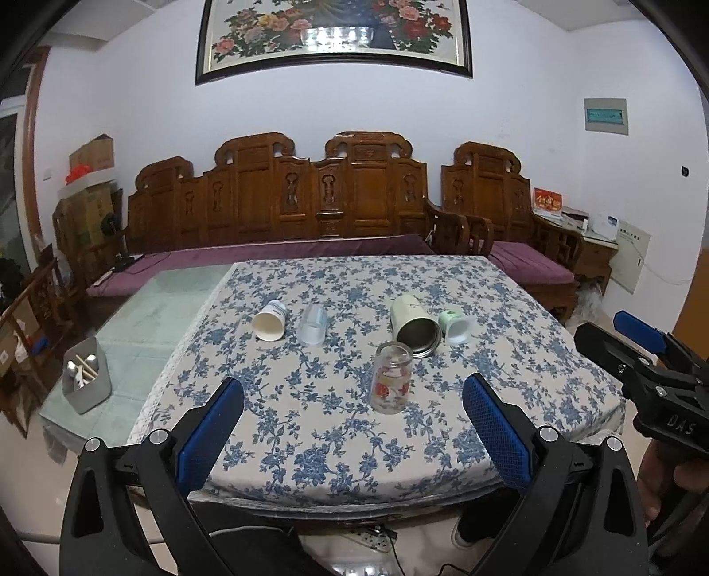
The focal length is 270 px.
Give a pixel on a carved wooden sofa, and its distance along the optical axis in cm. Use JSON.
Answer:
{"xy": [283, 199], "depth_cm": 151.1}

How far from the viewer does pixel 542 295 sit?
1177mm

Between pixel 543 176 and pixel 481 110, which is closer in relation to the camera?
pixel 481 110

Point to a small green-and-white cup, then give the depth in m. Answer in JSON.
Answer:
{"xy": [455, 326], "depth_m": 0.540}

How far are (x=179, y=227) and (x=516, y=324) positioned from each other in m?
1.897

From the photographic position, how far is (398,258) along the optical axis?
0.972 metres

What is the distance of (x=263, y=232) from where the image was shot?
1.555 m

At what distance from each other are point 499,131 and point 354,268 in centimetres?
151.9

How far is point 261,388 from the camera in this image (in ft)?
1.466

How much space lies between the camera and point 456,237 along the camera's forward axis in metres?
1.125

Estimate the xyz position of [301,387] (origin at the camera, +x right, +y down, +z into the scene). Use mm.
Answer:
(-92, 150, 455)

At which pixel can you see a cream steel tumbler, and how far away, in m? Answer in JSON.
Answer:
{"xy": [415, 325], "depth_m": 0.518}

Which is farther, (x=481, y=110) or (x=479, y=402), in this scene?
(x=481, y=110)

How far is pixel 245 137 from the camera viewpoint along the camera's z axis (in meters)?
1.355

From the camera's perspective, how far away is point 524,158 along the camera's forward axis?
145.7 cm

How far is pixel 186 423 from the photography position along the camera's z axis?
2.94 inches

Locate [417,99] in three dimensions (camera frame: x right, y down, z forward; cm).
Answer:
(39.1, -124.7, 132.0)

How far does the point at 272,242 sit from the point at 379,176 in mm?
754

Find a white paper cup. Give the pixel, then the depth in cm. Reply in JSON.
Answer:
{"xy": [270, 321], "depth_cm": 54.9}

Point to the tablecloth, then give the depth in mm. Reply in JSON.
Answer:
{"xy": [336, 451], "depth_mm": 344}

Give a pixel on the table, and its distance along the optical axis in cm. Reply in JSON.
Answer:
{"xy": [146, 310], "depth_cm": 67.0}

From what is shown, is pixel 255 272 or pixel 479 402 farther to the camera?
pixel 255 272

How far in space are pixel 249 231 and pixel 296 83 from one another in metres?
0.988
